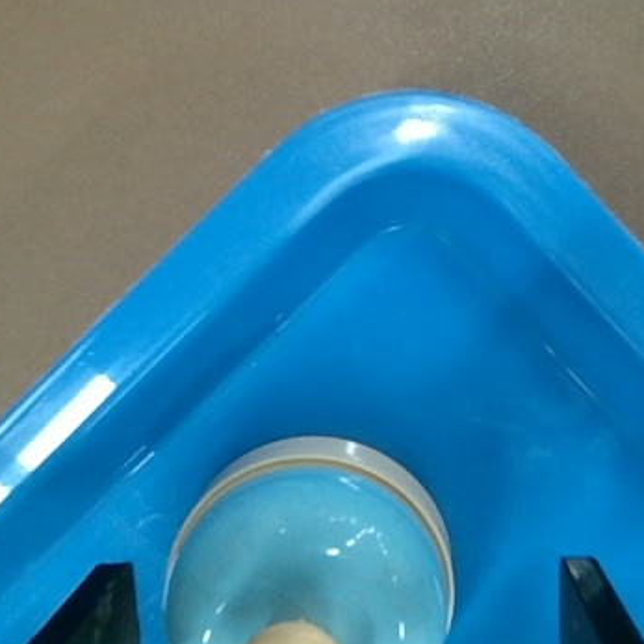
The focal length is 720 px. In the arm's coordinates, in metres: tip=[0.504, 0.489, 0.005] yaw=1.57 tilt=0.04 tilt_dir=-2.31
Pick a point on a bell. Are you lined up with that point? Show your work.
Bell: pixel (309, 587)
Spot straight below the gripper: (348, 572)
Offset right in the image ≈ -0.005 m
Offset up in the image ≈ 0.011 m (measured in the arm's xy plane; from this camera angle, the point appears below the landing spot)
Image right, in the arm's axes = (cos(yaw), sin(yaw)) = (cos(1.57), sin(1.57)) = (0.001, 1.000)
Image up, in the arm's axes = (-sin(yaw), cos(yaw)) = (-1.000, 0.001)
Move = offset right * image right + offset up * image up = -0.005 * (0.001, 1.000) + 0.011 * (-1.000, 0.001) = (-0.011, -0.005) m
Goal = tip + move = (0.504, 0.489) + (-0.011, -0.005) = (0.493, 0.484) m
Distance to move = sqrt((-0.011)^2 + (-0.005)^2) = 0.012 m
Lined up (within 0.02 m)? 0.012 < 0.02, so yes
